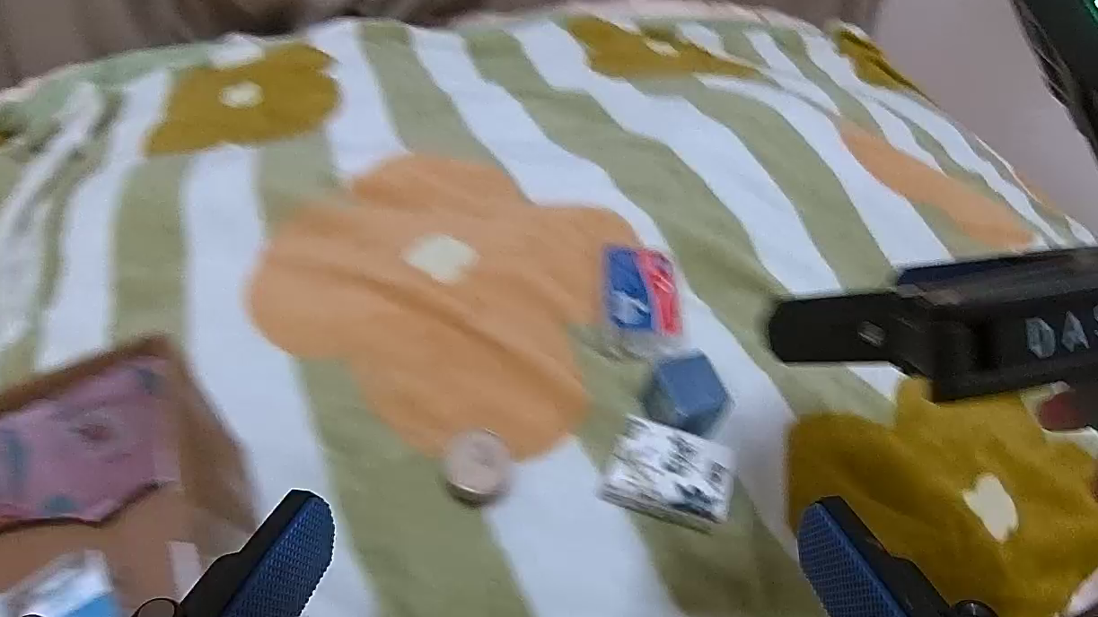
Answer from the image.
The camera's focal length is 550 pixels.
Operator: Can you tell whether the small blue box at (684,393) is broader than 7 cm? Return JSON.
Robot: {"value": false}
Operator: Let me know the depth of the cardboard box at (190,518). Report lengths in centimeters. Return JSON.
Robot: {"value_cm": 14.0}
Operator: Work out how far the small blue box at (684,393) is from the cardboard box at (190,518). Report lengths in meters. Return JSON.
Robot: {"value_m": 0.241}
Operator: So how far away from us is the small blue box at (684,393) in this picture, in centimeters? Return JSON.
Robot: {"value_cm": 29.3}
